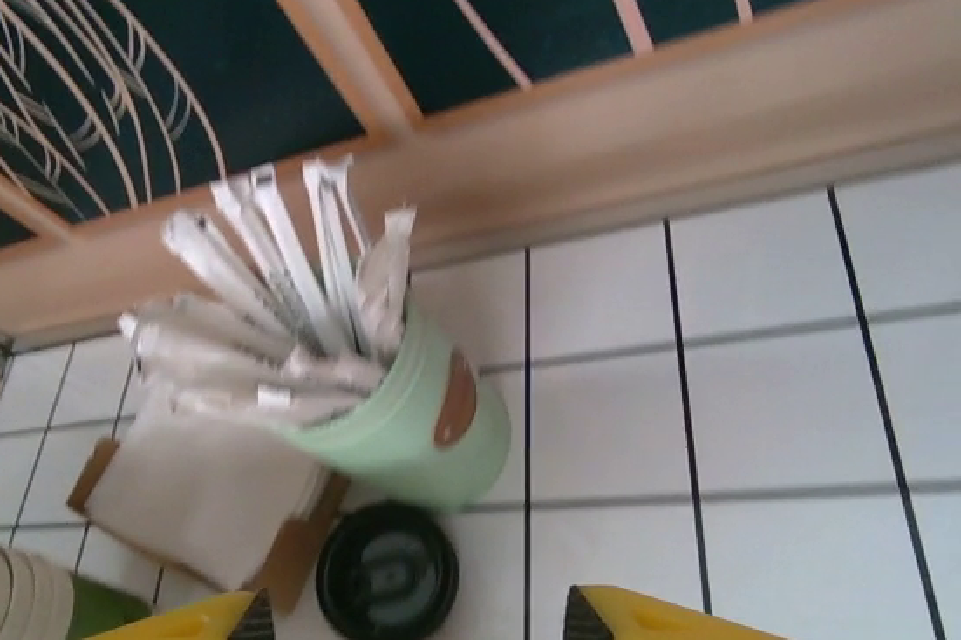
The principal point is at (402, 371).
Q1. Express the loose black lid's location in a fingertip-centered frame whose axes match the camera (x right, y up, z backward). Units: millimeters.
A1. (-12, -95, -347)

